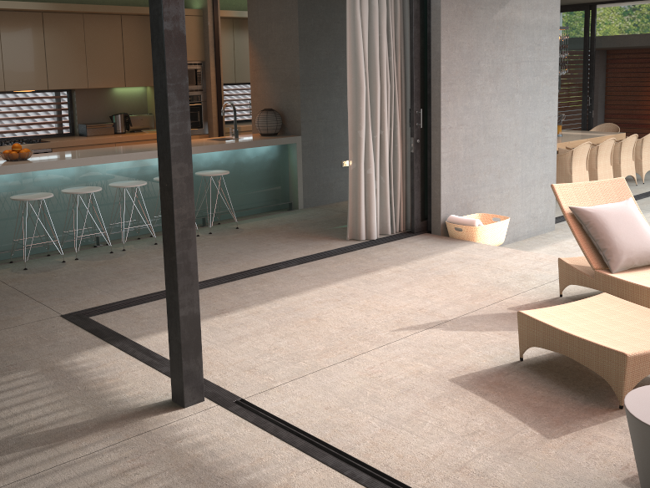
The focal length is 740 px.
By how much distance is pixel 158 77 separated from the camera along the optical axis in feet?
11.4

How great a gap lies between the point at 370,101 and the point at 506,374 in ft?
12.3

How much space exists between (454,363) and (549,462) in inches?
44.5

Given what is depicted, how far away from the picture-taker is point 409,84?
292 inches

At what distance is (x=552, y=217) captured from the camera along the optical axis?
29.5 feet

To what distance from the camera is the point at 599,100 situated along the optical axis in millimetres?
19009

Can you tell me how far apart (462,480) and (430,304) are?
2328 mm

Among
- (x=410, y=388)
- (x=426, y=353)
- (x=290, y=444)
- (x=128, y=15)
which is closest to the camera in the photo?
(x=290, y=444)

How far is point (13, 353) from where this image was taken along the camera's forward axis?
15.1ft

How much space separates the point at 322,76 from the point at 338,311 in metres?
4.48

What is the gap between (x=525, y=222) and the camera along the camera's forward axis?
860 cm

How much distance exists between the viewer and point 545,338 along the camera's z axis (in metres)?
4.14

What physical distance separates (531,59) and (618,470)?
235 inches

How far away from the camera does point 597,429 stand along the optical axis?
11.7 ft

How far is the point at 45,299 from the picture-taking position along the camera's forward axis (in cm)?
567

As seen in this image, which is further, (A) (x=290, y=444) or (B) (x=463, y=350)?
(B) (x=463, y=350)

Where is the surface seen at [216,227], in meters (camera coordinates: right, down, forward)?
(-1.20, -0.18, 8.13)

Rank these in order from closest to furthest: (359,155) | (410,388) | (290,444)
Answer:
(290,444), (410,388), (359,155)

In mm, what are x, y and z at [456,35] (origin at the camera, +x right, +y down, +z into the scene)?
(1315, -2085, 7269)

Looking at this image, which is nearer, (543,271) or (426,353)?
(426,353)

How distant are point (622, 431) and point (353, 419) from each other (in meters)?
1.26

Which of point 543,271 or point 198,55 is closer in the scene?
point 543,271

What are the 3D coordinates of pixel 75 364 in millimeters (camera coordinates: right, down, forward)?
(-1470, 707, 4398)
